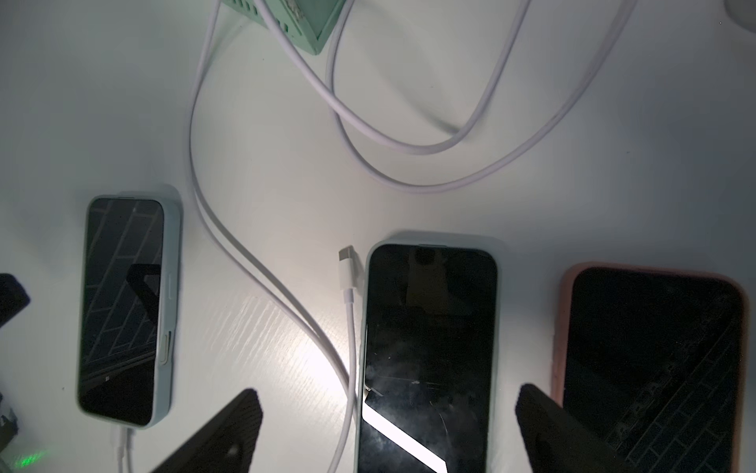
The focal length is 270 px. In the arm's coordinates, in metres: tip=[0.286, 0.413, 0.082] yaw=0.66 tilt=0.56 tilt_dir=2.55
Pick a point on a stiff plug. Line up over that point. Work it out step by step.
Stiff plug: at (122, 440)
Going straight down, the gripper lands at: (403, 345)
Gap right in the picture: about -0.208 m
Gap up in the picture: about -0.077 m
Picture right, in the arm's axes = (cos(yaw), sin(yaw)) = (cos(0.66), sin(0.66)) = (0.790, 0.613)
Picture up, in the arm's axes = (-sin(yaw), cos(yaw)) = (-0.613, 0.790)
Move = gap right * picture right + gap up * picture up = -0.208 * (0.790, 0.613) + (-0.077) * (-0.613, 0.790) = (-0.117, -0.188) m
Target = tip + move = (0.286, 0.413) + (-0.117, -0.188) = (0.169, 0.225) m
Length of the move = sqrt((-0.117)^2 + (-0.188)^2) = 0.221 m
Lined up already (within 0.02 m)? 0.221 >= 0.02, so no
